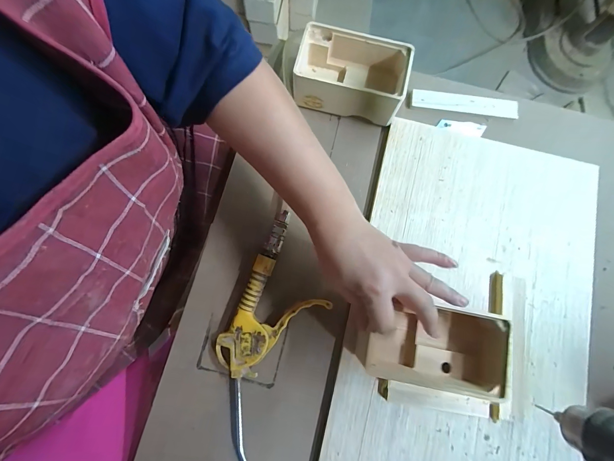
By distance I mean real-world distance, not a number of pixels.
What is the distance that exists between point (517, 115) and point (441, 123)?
98mm

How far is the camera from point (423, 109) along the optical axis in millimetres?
358

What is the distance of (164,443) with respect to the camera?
28.2 centimetres

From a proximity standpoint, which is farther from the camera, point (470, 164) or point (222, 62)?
point (470, 164)

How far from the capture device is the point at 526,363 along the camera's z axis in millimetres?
299

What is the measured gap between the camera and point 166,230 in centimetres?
22.7

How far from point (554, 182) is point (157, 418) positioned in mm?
519

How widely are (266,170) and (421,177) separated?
19.8 centimetres

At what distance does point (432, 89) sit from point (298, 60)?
7.21 inches

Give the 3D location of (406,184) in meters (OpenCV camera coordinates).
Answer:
(0.119, -0.055, 0.335)

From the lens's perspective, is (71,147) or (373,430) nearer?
(71,147)

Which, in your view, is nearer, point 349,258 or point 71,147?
point 71,147

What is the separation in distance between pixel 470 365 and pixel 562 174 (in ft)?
0.841

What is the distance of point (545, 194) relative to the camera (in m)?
0.329

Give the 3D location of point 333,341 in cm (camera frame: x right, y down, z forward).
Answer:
(2.9, 12.2, 30.6)

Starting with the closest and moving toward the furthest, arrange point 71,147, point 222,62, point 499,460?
1. point 71,147
2. point 222,62
3. point 499,460

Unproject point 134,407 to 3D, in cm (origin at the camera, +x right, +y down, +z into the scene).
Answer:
(-20.2, 20.8, 32.7)

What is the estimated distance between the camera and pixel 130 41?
169 millimetres

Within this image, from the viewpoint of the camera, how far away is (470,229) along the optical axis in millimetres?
324

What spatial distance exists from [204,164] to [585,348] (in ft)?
1.625

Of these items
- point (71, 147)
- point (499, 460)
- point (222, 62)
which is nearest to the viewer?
point (71, 147)

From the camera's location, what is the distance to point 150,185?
0.181 meters

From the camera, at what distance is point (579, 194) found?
0.335m
